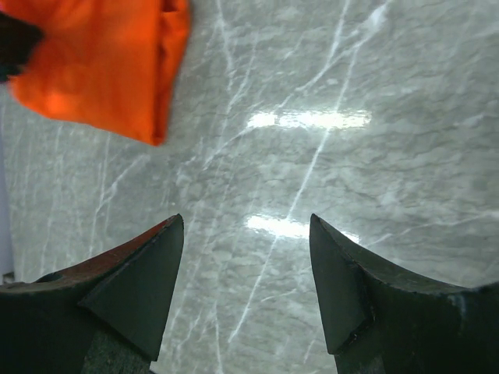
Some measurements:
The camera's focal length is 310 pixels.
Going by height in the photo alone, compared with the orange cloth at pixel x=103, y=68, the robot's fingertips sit lower.
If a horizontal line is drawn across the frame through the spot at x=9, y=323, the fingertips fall above it.
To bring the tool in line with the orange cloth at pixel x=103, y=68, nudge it left.
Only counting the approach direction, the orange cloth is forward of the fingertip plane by 25 cm.
